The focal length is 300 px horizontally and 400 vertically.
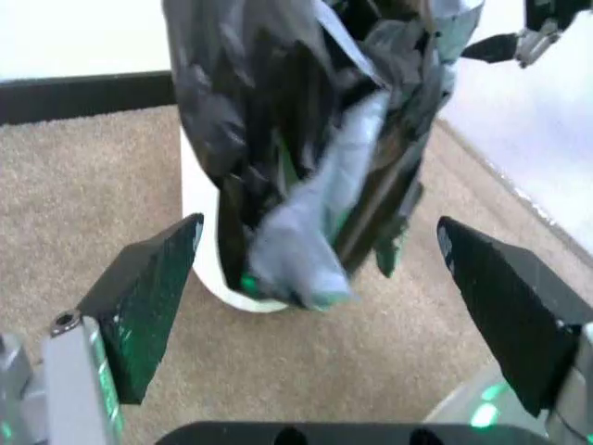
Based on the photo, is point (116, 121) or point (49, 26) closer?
point (49, 26)

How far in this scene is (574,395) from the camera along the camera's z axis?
0.239 feet

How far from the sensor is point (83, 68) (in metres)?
0.471

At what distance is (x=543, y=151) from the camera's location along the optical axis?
0.758 m

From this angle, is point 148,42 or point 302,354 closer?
point 302,354

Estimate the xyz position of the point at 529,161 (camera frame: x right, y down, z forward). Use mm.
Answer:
(621, -124, 784)

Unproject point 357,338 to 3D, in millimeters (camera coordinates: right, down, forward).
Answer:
(91, 123, 431)

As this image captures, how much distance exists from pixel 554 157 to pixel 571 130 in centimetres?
5.4

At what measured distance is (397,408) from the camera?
39.4 cm

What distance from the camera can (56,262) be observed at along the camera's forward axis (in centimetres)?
36.0

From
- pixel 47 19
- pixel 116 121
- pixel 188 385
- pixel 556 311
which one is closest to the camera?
pixel 556 311

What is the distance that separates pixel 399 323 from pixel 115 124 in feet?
1.763

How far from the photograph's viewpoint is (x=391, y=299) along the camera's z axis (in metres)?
0.490

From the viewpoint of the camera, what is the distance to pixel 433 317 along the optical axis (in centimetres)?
49.7

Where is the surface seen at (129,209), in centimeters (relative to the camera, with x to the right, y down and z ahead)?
(-24.1, -1.6, 43.5)

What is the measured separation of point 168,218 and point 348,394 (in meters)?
0.317

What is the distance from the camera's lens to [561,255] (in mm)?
739

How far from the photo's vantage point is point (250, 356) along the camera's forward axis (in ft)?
1.223

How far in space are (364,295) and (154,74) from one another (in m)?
0.473

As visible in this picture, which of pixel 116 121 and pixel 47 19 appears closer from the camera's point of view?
pixel 47 19

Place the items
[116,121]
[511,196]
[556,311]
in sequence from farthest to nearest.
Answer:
[511,196] > [116,121] > [556,311]

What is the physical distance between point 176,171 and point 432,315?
18.31 inches

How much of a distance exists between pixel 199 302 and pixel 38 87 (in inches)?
13.86
